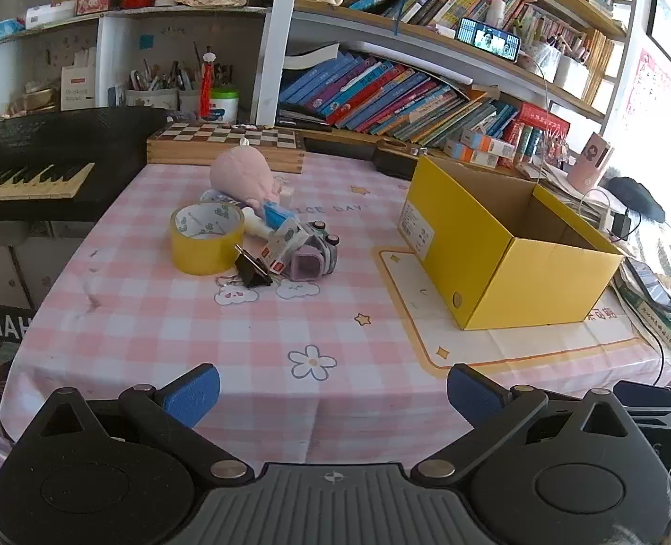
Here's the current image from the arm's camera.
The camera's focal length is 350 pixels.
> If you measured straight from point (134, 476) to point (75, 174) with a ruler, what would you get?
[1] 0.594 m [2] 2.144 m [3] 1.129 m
1
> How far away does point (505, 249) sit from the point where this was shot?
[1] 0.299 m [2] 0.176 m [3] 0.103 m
1
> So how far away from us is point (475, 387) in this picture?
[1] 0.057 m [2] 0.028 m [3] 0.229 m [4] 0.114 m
4
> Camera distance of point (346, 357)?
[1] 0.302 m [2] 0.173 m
1
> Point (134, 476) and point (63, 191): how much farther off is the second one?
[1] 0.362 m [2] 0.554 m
1
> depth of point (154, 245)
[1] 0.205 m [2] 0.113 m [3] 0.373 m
3
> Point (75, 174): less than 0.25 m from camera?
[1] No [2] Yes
1
